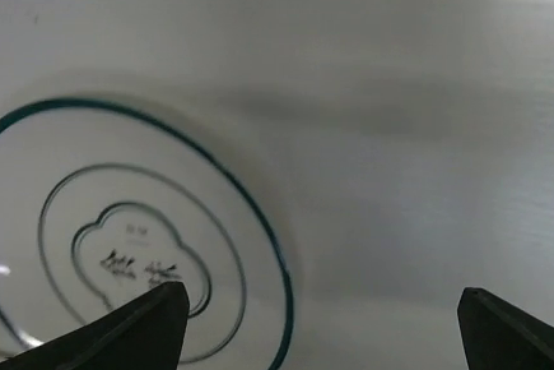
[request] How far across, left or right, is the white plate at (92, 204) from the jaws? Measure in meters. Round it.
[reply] Left 0.11 meters.
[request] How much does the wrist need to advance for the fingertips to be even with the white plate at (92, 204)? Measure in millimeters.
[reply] 90 millimeters.
